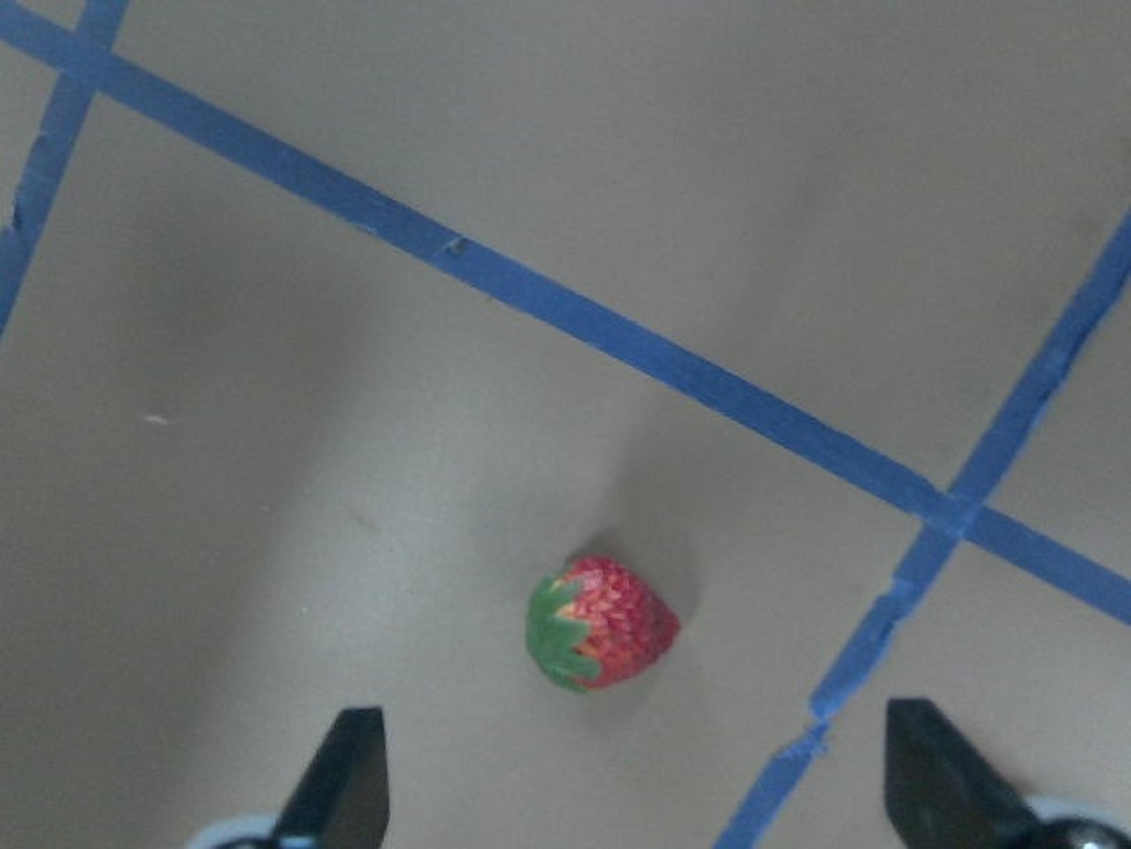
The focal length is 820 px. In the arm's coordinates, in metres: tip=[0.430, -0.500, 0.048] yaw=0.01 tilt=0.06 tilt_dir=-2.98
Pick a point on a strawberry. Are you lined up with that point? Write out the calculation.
Strawberry: pixel (598, 627)
Spot straight below the gripper: (629, 672)
Error right in the image ≈ -0.007 m
Error up in the image ≈ 0.011 m
Image right, in the arm's axes = (cos(yaw), sin(yaw)) = (cos(0.01), sin(0.01)) = (1.000, 0.010)
Image up, in the arm's axes = (-sin(yaw), cos(yaw)) = (-0.010, 1.000)
Move = error right * image right + error up * image up = -0.007 * (1.000, 0.010) + 0.011 * (-0.010, 1.000) = (-0.007, 0.011) m
New position = tip + move = (0.430, -0.500) + (-0.007, 0.011) = (0.423, -0.489) m
Distance to move = sqrt((-0.007)^2 + 0.011^2) = 0.013 m
Lined up (within 0.02 m)? 0.013 < 0.02, so yes
